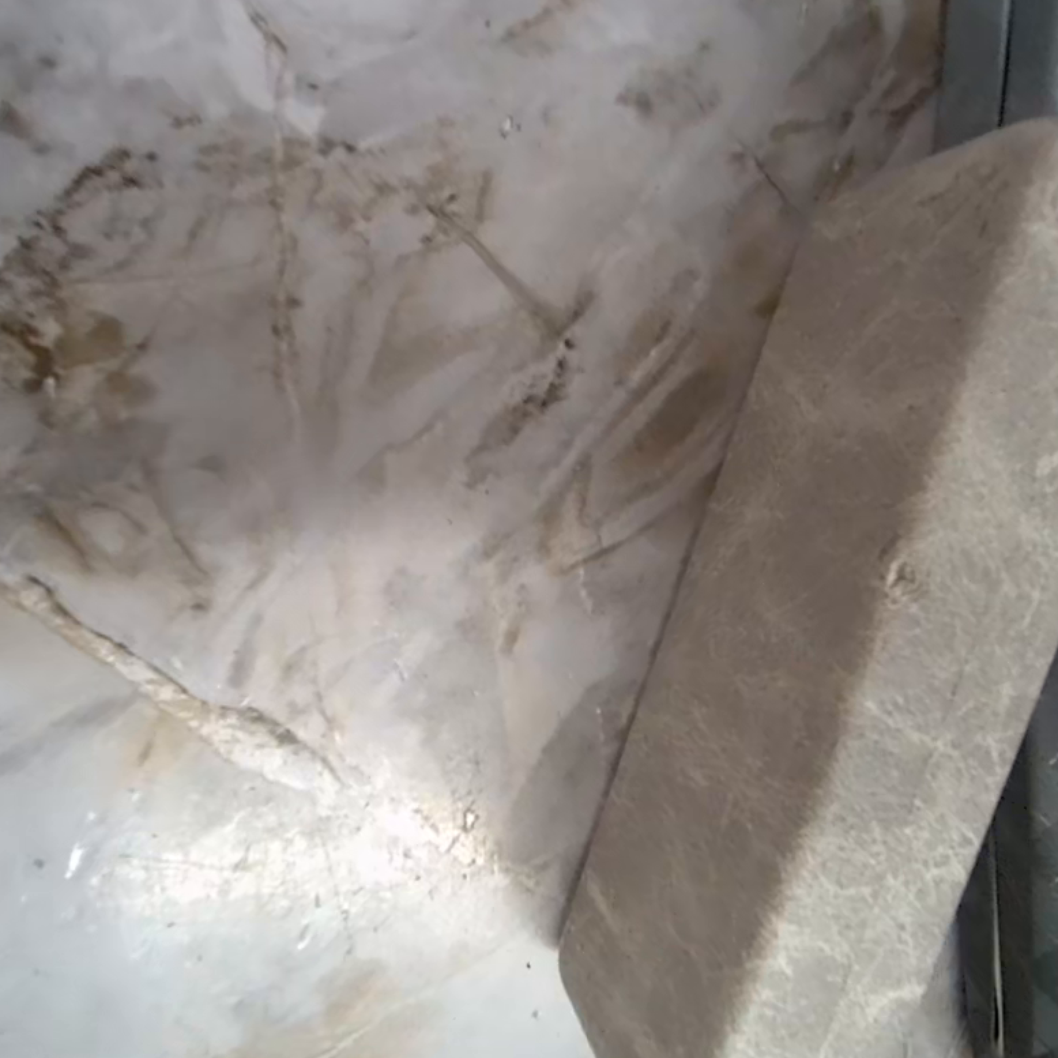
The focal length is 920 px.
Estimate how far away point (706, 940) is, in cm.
14.9
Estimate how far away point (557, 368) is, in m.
0.18
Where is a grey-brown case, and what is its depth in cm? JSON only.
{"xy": [850, 650], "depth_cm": 13.5}
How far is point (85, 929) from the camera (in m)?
0.17
